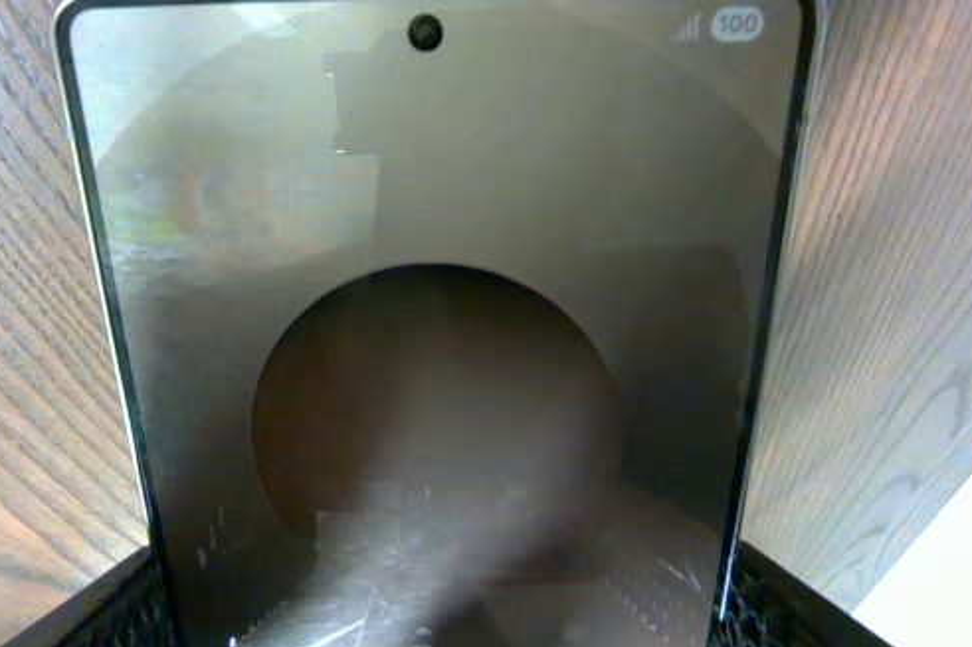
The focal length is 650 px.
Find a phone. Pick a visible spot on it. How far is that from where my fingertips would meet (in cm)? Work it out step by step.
Where the fingertips would meet: pixel (430, 584), depth ≈ 9.5 cm
Phone: pixel (438, 198), depth ≈ 7.3 cm
Ahead = object depth − fingertip depth = 7.3 − 9.5 = -2.2 cm
Right of the fingertips ≈ 0.1 cm
Down from the fingertips ≈ -5.2 cm
Total distance = √(ahead² + right² + down²) = √((-2.2)² + 0.1² + (-5.2)²) = 5.6 cm
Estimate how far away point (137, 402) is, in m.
0.083
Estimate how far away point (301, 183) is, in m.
0.073
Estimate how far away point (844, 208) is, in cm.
22.2
